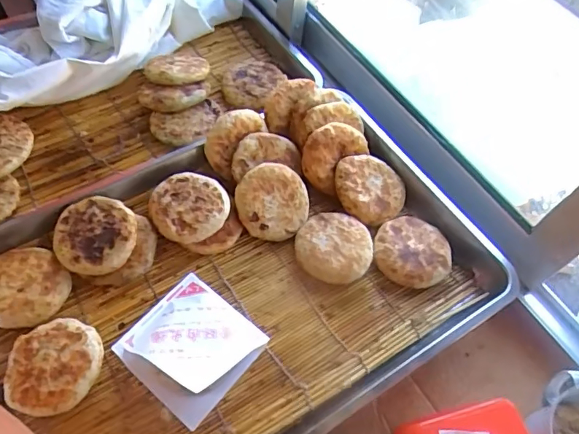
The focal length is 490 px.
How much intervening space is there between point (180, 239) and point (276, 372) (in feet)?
0.610

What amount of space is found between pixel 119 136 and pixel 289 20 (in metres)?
0.355

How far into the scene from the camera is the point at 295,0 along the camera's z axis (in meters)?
0.796

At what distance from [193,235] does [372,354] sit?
24.1 cm

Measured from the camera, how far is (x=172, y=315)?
54.1cm

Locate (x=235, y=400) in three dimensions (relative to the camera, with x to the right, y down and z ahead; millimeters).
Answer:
(-57, 192, 519)

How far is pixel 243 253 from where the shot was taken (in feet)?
1.983

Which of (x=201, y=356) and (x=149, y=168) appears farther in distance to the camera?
(x=149, y=168)

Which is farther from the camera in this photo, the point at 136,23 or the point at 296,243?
the point at 136,23

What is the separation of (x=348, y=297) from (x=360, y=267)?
3.9 centimetres

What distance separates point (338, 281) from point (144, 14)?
0.489 m

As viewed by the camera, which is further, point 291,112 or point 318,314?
point 291,112

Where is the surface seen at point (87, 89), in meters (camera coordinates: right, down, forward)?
(-0.271, -0.171, 0.646)

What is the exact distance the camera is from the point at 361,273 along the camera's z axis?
58.3 centimetres

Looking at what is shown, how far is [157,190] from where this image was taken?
59.0cm

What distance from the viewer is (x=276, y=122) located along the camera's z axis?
25.42 inches

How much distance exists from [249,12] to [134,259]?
1.545 ft

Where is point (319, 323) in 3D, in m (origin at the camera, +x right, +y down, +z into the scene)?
(0.034, 0.122, 0.568)

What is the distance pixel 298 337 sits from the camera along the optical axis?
559mm

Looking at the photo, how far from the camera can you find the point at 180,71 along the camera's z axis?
0.674 m

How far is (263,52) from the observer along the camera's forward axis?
0.776 m

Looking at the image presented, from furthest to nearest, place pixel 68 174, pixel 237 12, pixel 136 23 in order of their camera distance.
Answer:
pixel 237 12
pixel 136 23
pixel 68 174

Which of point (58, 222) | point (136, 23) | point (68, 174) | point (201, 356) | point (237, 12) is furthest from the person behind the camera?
point (237, 12)
